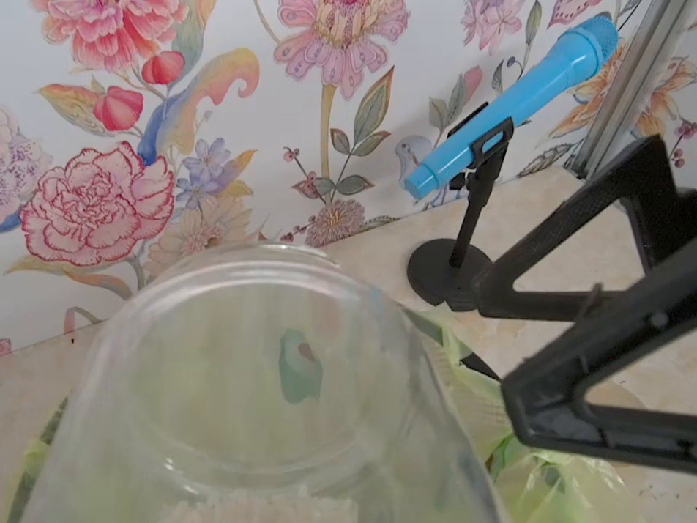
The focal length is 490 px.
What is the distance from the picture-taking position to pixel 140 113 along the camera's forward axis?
0.447m

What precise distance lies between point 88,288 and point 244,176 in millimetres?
217

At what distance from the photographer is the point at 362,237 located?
71.0 cm

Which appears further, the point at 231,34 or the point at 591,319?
the point at 231,34

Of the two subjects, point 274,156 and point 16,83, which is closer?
point 16,83

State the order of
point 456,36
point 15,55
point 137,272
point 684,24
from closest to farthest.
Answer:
point 15,55 → point 137,272 → point 456,36 → point 684,24

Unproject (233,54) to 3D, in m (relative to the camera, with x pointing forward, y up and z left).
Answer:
(0.466, 0.180, 0.111)

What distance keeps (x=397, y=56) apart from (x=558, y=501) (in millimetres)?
474

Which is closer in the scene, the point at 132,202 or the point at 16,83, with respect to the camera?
the point at 16,83

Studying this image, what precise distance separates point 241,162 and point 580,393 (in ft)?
1.594

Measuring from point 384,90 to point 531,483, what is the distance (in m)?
0.465

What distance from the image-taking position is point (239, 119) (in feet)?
1.670

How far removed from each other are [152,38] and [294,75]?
0.485 feet

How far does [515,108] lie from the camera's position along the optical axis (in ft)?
1.684

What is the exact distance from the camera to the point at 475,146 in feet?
1.648

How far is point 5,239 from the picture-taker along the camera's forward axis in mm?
441

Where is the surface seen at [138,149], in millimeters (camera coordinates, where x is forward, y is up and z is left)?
(465, 102, 207)

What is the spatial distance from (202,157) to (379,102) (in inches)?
8.57

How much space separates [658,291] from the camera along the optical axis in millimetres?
94

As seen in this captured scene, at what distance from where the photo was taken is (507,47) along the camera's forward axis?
65.9cm

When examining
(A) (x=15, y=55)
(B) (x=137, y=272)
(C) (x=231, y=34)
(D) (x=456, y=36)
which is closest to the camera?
(A) (x=15, y=55)

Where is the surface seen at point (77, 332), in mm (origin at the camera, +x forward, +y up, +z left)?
(546, -79, 326)

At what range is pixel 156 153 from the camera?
18.82 inches
